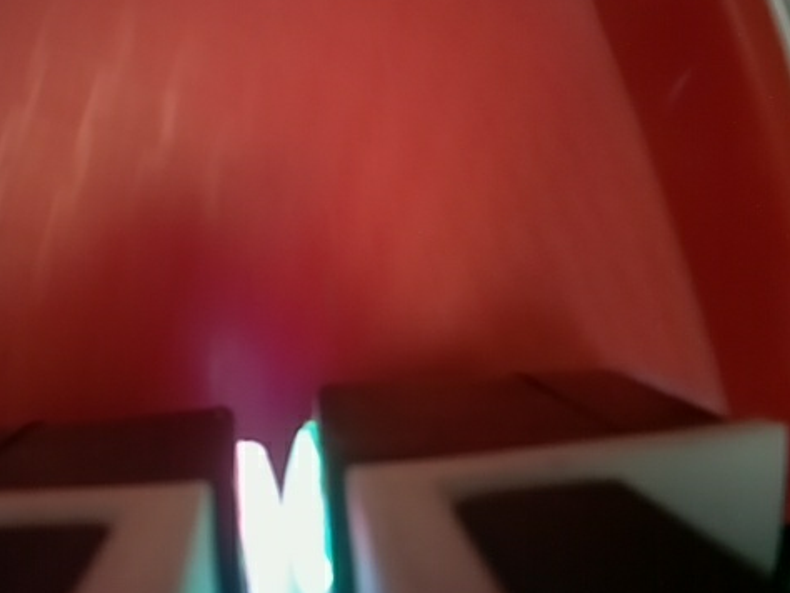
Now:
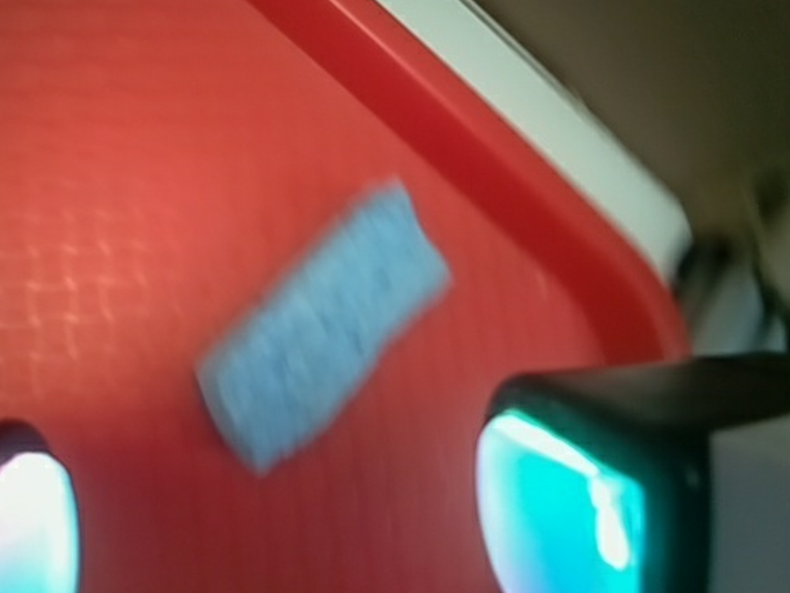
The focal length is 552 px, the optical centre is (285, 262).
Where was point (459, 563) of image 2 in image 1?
out of view
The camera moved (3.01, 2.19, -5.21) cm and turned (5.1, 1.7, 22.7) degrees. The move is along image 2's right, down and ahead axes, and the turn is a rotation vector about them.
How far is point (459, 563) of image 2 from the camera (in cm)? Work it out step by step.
Same point in image 1: out of view, so can't triangulate
Estimated depth: about 14.2 cm
